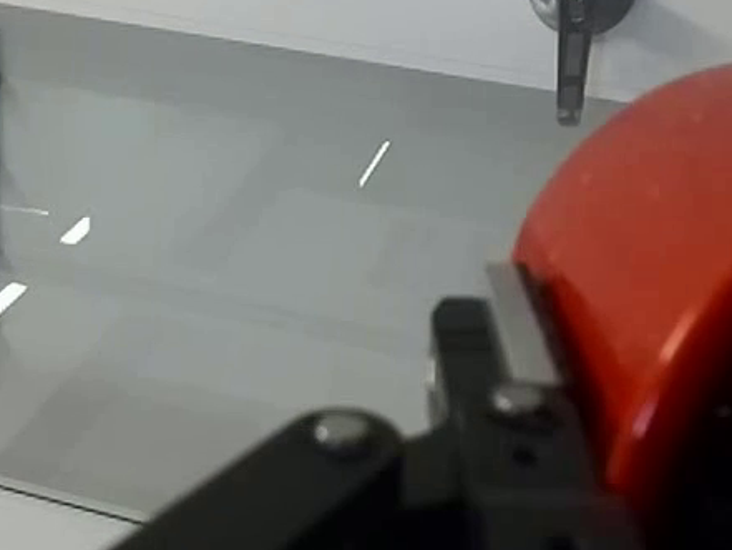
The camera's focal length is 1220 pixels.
Q: Calculate the distance from the spot at (x=166, y=359) to the spot at (x=324, y=128). Measure in m.
A: Roughly 0.41 meters.
Q: What is the distance between the camera and the spot at (x=415, y=122)? Measure in m.
A: Roughly 1.47 meters.
Q: The spot at (x=284, y=236) is how far from the spot at (x=180, y=384)? Measure in m.
A: Roughly 0.28 meters.
